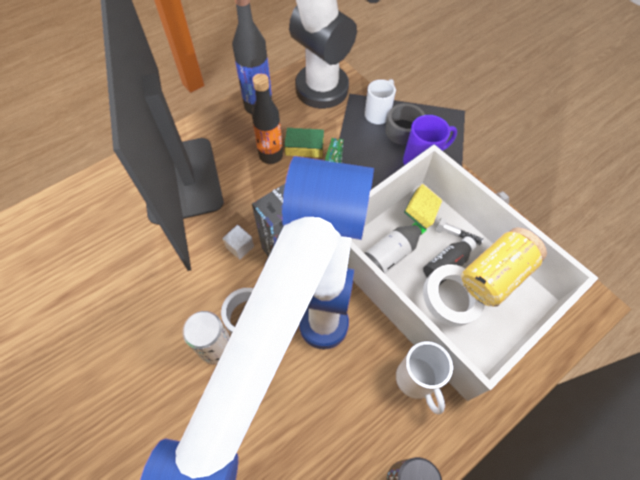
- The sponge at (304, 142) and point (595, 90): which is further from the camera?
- Point (595, 90).
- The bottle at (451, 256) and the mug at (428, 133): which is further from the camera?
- The mug.
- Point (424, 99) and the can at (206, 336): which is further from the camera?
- Point (424, 99).
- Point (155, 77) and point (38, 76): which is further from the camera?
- Point (38, 76).
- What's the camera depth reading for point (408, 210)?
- Approximately 90 centimetres.
